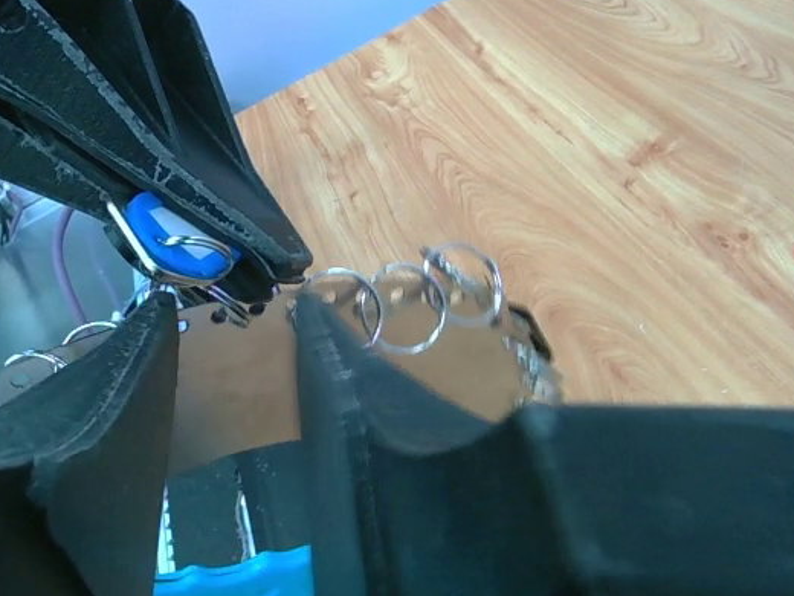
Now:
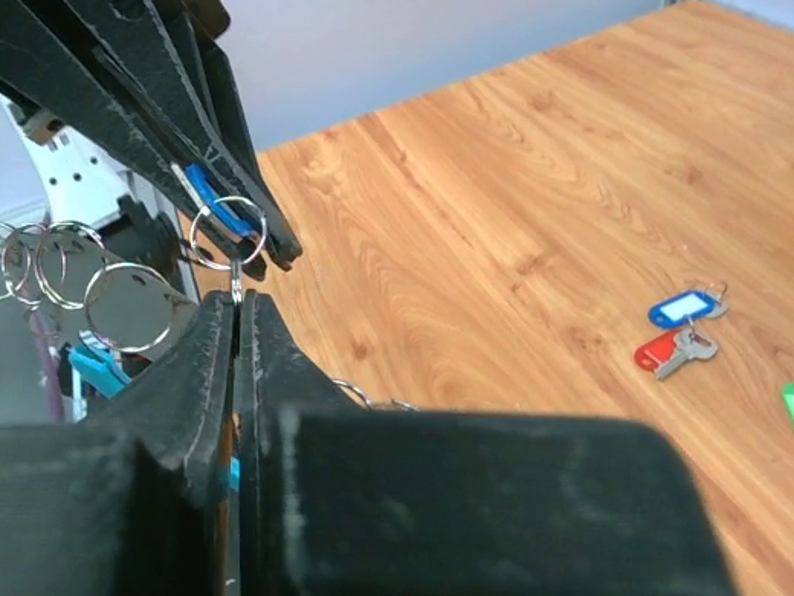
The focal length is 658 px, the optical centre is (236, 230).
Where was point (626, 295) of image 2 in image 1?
[780, 174]
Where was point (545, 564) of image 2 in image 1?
on the gripper
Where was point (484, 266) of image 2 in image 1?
[587, 163]
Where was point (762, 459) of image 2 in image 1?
out of view
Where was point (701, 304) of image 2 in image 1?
out of view
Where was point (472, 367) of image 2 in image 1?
[580, 285]
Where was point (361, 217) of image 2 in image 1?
[434, 126]
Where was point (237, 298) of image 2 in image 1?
moved
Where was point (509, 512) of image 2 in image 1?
on the gripper
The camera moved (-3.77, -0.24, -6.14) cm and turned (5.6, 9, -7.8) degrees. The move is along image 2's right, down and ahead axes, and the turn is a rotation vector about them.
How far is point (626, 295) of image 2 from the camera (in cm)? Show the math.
In image 1: (780, 174)
Lens distortion: too large to triangulate
Depth by eye ≈ 51.3 cm
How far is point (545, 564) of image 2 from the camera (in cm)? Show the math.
In image 1: it moves with the camera, so can't triangulate
Depth by eye ≈ 3.0 cm
